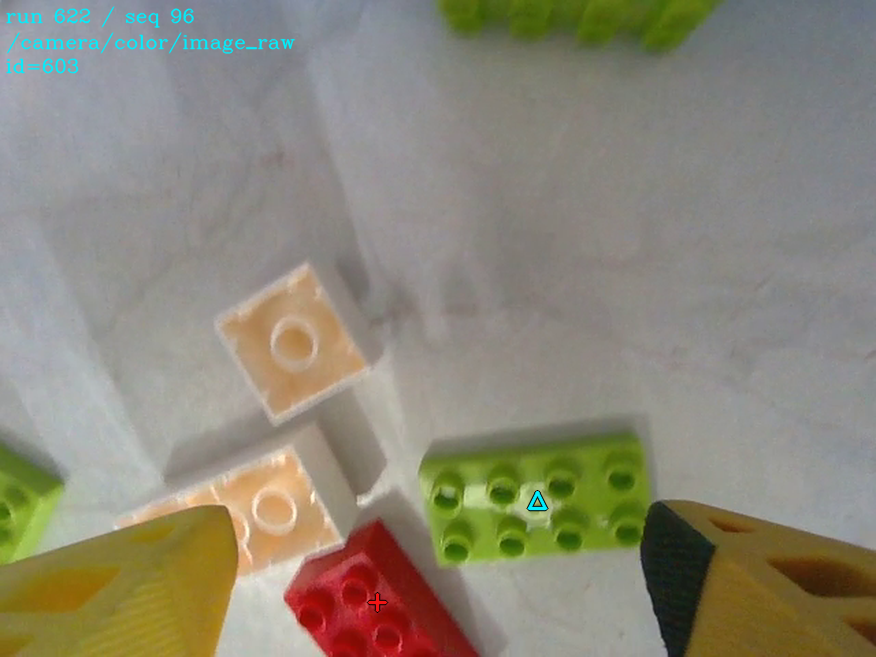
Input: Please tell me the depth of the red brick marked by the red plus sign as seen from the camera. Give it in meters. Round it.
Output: In this image, the depth of the red brick marked by the red plus sign is roughly 0.16 m.
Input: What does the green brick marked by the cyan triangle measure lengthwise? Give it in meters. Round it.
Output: At its longest, the green brick marked by the cyan triangle measures roughly 0.06 m.
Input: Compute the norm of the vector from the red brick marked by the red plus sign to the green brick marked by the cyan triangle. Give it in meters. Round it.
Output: The real-world distance between the red brick marked by the red plus sign and the green brick marked by the cyan triangle is approximately 0.06 m.
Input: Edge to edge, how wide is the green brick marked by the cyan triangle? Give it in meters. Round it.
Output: A gripper closing on the green brick marked by the cyan triangle needs an opening of about 0.03 m.
